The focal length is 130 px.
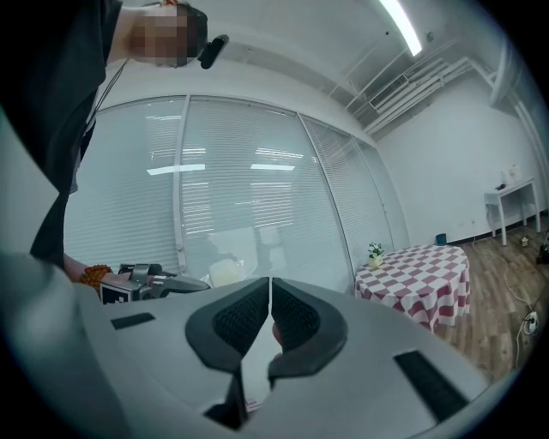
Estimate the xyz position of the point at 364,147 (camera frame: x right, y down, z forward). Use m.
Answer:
(1.550, -1.182, 1.803)

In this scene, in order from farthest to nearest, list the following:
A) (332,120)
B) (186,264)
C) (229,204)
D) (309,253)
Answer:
(332,120), (309,253), (229,204), (186,264)

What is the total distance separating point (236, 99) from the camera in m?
0.91

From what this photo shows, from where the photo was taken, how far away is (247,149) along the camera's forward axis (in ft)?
2.72

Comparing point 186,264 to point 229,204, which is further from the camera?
point 229,204

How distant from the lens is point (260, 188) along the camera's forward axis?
2.633ft

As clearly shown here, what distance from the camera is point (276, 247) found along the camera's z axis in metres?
0.76

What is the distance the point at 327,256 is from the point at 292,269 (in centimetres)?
29.3

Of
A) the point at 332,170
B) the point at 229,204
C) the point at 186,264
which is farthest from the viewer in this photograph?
the point at 332,170

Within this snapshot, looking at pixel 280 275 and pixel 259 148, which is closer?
pixel 280 275

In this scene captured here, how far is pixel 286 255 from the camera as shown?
0.77 m

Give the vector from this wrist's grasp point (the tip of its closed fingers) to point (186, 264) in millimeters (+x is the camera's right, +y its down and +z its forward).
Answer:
(-425, 182, 439)

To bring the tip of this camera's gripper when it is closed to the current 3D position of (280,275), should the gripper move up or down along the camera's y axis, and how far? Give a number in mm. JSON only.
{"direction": "down", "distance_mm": 293}

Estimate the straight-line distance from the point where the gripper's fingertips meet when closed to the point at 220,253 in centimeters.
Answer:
60.0

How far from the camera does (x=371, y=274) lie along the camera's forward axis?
2.426 ft

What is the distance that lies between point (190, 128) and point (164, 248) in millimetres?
781

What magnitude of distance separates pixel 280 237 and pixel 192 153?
748 millimetres

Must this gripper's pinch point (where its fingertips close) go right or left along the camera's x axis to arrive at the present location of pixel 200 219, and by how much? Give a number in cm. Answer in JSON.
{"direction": "left", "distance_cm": 37.9}

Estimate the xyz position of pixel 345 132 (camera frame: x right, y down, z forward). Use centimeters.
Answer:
(106.8, -127.4, 161.2)

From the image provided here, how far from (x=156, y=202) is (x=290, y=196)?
80.3cm

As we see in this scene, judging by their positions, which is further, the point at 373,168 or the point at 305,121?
the point at 373,168

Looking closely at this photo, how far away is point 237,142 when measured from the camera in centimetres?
80.8

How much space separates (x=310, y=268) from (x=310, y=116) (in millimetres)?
1645

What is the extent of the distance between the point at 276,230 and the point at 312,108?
68.71 inches

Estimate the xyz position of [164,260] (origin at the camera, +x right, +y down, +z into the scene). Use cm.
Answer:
(-54.1, 21.4, 50.7)

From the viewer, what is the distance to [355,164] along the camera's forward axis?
1.43 metres

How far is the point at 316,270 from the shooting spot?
820 millimetres
